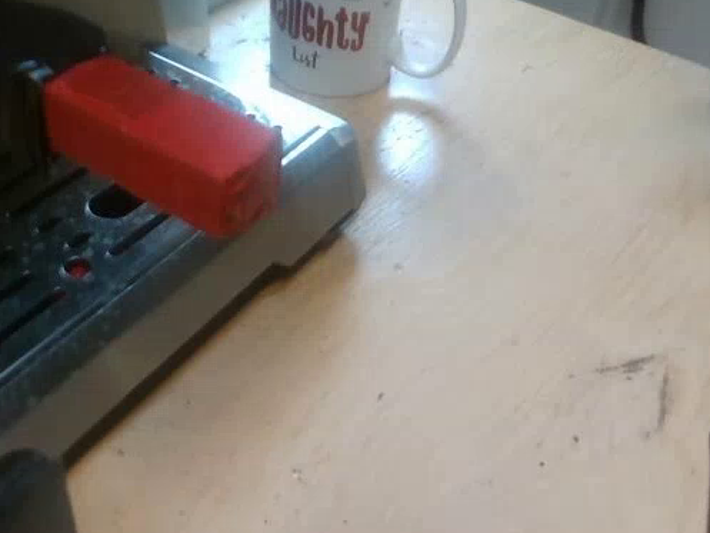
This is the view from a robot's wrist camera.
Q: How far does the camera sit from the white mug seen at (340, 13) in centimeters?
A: 51.5
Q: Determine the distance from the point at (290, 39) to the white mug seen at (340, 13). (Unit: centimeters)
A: 3.8
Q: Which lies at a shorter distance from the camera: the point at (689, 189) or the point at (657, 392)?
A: point at (657, 392)
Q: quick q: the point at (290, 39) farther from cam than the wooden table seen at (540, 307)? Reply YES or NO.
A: YES
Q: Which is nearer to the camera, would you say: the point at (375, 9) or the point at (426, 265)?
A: point at (426, 265)
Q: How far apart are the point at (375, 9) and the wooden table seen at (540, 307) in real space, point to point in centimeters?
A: 21.2
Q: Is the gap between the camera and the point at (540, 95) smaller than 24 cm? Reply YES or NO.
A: NO
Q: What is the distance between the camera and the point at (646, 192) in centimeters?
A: 50.8
